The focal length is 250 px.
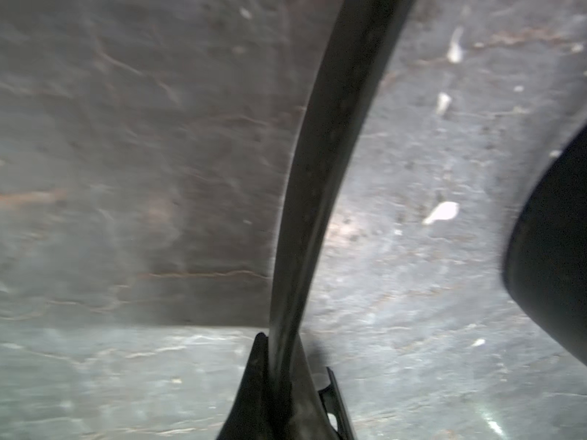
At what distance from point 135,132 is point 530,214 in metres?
0.144

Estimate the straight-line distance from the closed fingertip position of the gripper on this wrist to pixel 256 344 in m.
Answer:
0.012

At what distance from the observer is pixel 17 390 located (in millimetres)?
91

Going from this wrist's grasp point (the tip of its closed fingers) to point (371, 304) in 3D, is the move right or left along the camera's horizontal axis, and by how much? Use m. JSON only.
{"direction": "right", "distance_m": 0.040}

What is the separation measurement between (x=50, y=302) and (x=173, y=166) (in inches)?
2.49

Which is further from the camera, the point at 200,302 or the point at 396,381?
the point at 396,381

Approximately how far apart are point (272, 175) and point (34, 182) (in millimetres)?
66

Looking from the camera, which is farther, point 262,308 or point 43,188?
point 262,308

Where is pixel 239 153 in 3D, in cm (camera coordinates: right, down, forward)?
(-1.6, -1.8, 7.2)

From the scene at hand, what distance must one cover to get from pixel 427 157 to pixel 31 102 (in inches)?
4.48

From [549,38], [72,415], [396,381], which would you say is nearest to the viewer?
[549,38]

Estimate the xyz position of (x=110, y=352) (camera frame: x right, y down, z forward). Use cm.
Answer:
(-7.1, 4.8, 9.2)

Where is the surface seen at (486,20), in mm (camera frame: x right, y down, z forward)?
(54, -52, 71)

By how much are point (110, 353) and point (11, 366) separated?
0.112 ft

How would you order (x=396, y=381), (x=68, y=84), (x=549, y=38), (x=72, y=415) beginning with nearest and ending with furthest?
(x=68, y=84)
(x=549, y=38)
(x=72, y=415)
(x=396, y=381)

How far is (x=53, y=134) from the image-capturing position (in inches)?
2.33

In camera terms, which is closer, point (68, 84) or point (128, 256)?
point (68, 84)

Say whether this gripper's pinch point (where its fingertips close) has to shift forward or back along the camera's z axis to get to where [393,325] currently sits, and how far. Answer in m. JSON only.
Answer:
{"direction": "forward", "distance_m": 0.023}

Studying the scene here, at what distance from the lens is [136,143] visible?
0.211 feet

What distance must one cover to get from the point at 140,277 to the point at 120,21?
6.9 centimetres

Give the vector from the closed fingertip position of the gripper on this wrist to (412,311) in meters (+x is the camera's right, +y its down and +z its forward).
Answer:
(0.060, -0.009, 0.021)

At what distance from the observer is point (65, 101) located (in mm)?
57

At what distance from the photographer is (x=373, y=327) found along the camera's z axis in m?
0.117

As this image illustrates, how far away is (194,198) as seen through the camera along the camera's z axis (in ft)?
0.243

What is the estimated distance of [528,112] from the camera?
87 mm

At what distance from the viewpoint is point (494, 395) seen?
0.556ft

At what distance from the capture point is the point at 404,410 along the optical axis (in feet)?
0.509
